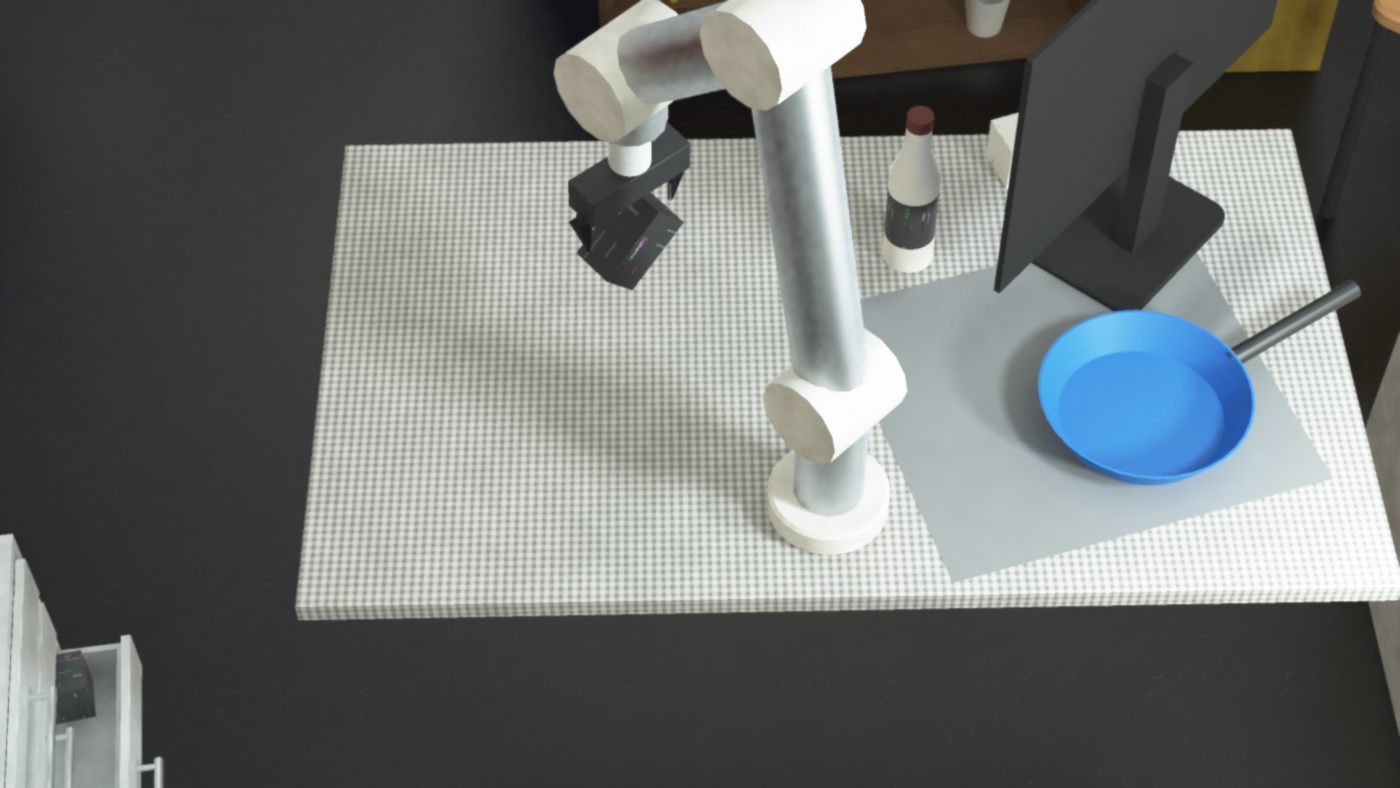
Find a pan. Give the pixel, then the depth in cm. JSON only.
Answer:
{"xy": [1159, 390], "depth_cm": 263.5}

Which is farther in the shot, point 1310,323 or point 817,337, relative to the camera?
point 1310,323

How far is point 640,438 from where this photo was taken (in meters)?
2.603

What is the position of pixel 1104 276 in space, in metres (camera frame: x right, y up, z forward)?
(0.477, 0.139, 2.734)

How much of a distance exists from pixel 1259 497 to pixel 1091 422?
20.2cm

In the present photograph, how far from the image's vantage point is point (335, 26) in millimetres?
4187

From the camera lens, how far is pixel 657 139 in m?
2.430

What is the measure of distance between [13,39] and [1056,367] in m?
2.333

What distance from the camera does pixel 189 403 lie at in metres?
3.650

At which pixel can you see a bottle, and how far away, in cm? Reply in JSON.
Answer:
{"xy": [912, 197], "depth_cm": 265.3}

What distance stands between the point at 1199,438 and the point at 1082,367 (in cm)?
15.8

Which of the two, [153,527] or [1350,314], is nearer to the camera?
[153,527]

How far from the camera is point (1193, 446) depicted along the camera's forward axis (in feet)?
8.481

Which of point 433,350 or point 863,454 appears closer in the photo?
point 863,454

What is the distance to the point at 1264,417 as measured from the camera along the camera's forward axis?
261.5cm

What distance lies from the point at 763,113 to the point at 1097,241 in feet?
2.589

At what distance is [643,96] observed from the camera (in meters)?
2.241

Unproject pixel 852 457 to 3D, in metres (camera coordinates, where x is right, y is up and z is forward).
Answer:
(0.159, -0.066, 2.418)

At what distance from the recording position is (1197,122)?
13.191 ft
